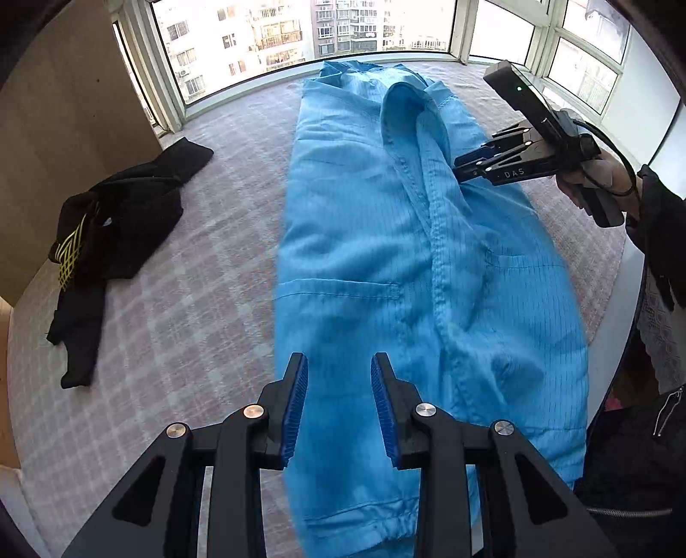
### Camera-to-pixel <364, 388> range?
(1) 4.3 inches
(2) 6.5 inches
2

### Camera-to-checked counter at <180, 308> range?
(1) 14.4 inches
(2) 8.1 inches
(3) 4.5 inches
2

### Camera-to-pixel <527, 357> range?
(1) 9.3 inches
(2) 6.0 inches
2

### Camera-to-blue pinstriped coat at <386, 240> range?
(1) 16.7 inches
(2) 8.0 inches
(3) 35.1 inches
2

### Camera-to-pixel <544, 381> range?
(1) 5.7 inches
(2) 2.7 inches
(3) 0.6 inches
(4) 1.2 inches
1

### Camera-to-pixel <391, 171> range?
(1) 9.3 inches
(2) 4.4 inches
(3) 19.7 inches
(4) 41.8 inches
1

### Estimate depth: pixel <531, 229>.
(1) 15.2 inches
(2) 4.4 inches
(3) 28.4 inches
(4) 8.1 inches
4

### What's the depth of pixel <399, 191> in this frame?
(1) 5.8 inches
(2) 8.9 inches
2

